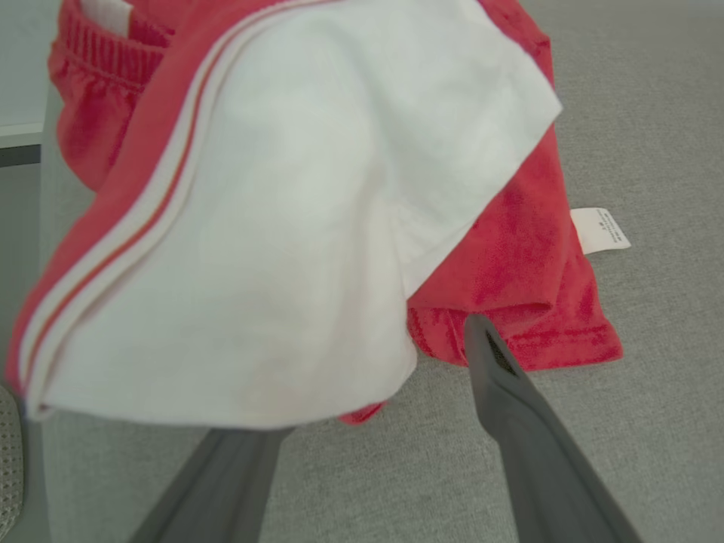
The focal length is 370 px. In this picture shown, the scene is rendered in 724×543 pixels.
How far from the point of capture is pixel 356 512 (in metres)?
0.14

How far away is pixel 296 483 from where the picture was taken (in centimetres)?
14.5

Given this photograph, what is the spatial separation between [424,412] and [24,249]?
1.938ft

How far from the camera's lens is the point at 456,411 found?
0.505 ft

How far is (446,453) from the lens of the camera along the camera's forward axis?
0.481ft

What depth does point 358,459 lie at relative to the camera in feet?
0.48

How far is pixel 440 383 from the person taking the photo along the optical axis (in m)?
0.16

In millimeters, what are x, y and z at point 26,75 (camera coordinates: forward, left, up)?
(417, 354, 207)

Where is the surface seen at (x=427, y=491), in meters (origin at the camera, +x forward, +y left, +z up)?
(0.140, -0.026, -0.089)

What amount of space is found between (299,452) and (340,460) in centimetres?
1.7

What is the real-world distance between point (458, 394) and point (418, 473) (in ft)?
0.12

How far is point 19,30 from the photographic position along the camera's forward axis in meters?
0.37

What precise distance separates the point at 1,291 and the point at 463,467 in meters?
0.60

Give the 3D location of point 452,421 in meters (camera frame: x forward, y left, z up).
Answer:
(0.152, -0.038, -0.065)

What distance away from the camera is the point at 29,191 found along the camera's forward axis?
542 mm

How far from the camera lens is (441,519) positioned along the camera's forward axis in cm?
13.8

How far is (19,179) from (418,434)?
65.6cm
